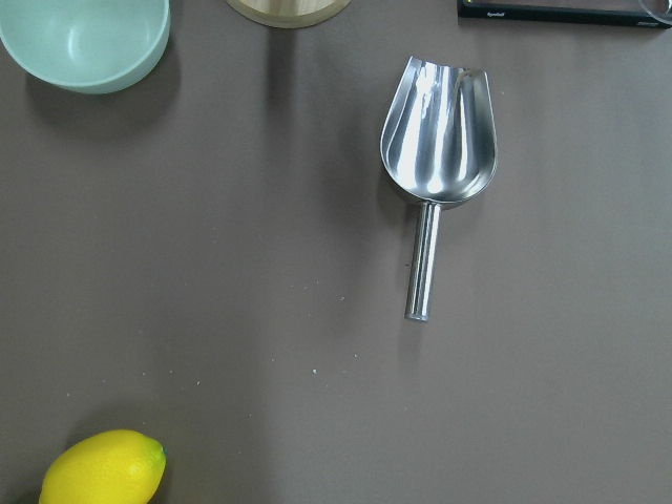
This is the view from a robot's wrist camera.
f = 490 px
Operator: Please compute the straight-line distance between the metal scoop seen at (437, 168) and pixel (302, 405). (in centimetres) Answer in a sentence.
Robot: Taking depth into account, the metal scoop seen at (437, 168) and pixel (302, 405) are 23.1 centimeters apart.
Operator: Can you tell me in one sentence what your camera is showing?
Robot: A shiny metal scoop lies on a brownish-grey surface, with a yellow lemon at the bottom left and a pale green bowl, a round wooden-looking object and a black object partly visible along the top.
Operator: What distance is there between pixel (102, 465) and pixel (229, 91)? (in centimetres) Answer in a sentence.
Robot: The direct distance between pixel (102, 465) and pixel (229, 91) works out to 31.8 centimeters.
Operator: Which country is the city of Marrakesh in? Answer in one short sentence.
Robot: Marrakesh is in Morocco.
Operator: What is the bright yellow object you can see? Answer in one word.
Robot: Lemon
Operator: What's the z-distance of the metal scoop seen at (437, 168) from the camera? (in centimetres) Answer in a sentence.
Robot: The estimated depth of the metal scoop seen at (437, 168) from the camera is 41.4 centimeters.
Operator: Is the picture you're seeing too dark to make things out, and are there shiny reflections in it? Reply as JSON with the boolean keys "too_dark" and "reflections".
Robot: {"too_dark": false, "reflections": true}
